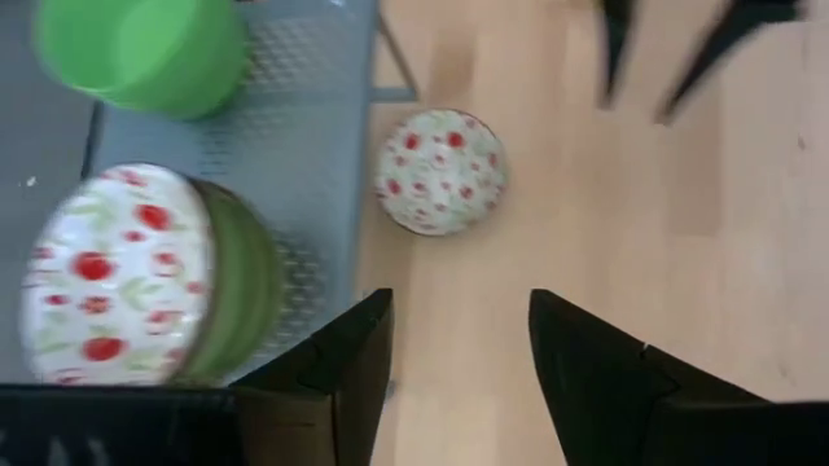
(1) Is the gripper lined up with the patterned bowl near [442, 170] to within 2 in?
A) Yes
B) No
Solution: A
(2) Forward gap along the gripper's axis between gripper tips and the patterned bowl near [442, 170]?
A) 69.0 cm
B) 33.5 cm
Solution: B
